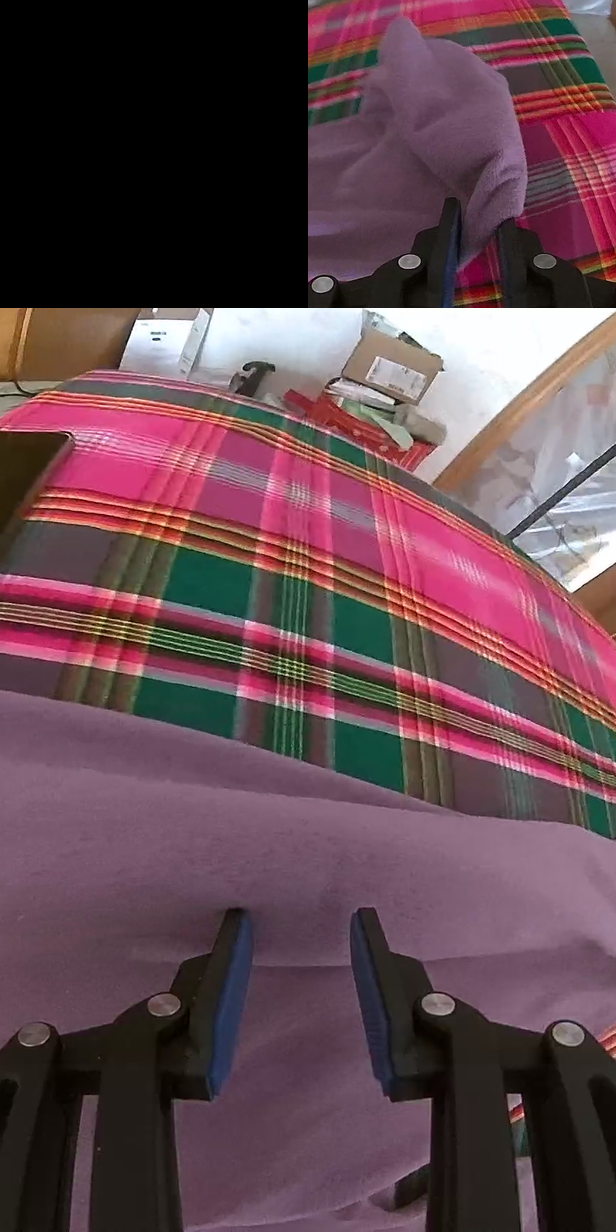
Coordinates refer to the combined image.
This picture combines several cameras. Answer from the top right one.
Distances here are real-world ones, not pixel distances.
Point x=570, y=41 and point x=350, y=245 sit about 0.268 meters from each other.
As the crow flies, point x=554, y=12 to point x=364, y=13 is 0.256 meters.
The estimated depth of point x=329, y=271 from the camera is 0.152 meters.
The z-distance from the camera to point x=516, y=160 is 0.125 meters.
